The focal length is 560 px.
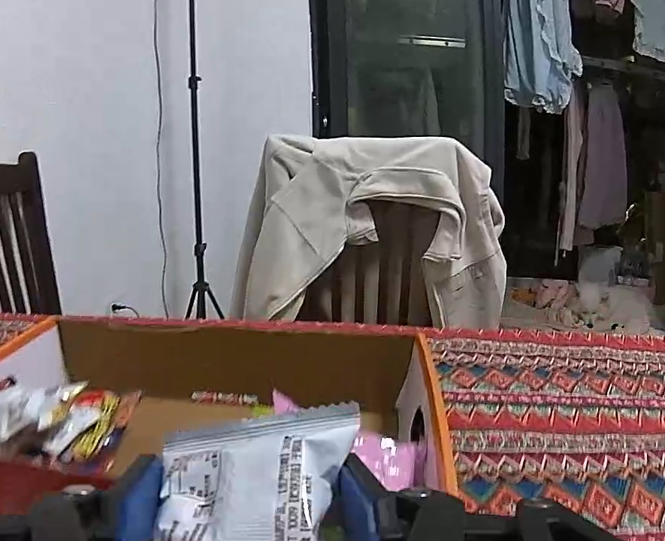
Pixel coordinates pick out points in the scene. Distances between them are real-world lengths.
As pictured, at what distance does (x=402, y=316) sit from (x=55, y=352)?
0.867 metres

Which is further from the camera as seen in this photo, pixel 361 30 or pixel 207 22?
pixel 361 30

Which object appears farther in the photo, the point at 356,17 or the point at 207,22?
the point at 356,17

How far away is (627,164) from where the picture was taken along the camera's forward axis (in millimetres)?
3261

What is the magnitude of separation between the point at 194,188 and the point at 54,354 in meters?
1.416

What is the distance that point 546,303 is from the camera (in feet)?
10.381

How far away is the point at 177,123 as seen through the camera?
1.739m

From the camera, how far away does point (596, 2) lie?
218.3cm

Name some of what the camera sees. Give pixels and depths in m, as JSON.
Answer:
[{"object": "silvery-white puffed packet", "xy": [255, 507], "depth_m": 0.113}]

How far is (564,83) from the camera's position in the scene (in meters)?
2.322

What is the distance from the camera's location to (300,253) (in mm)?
1159

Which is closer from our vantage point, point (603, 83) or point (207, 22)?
point (207, 22)

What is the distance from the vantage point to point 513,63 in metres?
2.367

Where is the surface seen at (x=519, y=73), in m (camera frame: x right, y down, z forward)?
(0.884, -0.918, 2.384)

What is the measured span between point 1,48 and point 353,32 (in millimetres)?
1265

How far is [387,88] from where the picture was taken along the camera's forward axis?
6.521 feet

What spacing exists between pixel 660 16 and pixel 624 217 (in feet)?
4.399

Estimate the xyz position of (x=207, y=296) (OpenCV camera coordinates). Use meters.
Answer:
(-0.429, 0.088, 1.885)
